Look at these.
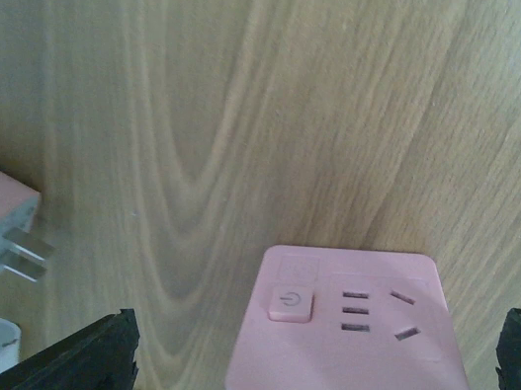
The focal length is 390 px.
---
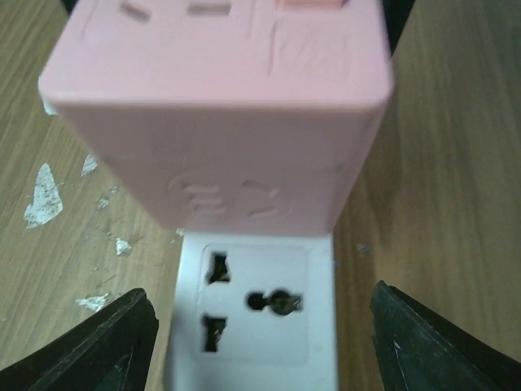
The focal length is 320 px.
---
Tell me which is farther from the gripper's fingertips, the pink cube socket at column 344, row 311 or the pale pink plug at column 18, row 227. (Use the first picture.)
pale pink plug
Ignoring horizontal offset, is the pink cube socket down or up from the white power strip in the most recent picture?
up
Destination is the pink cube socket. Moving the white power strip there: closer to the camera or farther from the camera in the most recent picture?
closer
